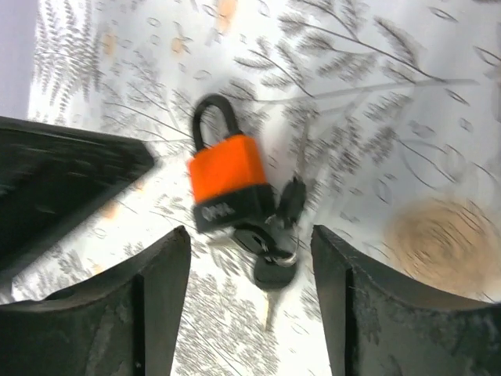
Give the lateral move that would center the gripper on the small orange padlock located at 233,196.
0.8cm to the left

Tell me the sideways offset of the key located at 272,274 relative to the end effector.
1.1cm to the right

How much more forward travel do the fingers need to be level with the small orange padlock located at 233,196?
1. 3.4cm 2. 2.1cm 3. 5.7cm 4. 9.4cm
2.

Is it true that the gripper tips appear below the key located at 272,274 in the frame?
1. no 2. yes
1.

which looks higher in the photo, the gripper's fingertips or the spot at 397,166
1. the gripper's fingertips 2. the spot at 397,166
2.

